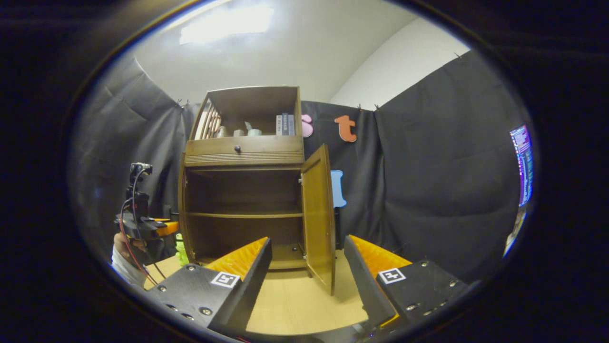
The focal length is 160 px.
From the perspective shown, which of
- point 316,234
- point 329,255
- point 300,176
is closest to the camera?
point 329,255

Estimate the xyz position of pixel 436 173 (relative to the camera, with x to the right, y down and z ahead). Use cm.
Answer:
(79.1, -1.0, 66.5)

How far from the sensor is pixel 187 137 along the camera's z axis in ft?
2.873

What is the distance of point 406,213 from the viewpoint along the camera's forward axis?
852mm

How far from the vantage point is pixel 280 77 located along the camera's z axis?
6.159ft

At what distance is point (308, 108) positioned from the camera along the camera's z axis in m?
1.163

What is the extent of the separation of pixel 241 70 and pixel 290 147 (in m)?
2.027

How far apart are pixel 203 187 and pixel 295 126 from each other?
0.660m

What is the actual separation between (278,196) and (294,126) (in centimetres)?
50.6

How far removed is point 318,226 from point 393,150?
973 mm

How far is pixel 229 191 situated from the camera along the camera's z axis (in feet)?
2.875

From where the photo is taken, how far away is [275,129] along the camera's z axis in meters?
1.029

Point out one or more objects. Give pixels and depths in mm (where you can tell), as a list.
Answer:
- worktop (295, 305)
- shoe cabinet (242, 190): 901 mm

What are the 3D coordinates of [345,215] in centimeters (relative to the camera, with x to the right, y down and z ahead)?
(27.6, 31.6, 99.0)

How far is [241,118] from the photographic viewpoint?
1.017 m

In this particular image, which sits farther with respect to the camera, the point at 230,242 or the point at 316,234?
the point at 230,242

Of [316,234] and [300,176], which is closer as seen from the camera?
[316,234]

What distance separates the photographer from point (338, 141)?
1.134m
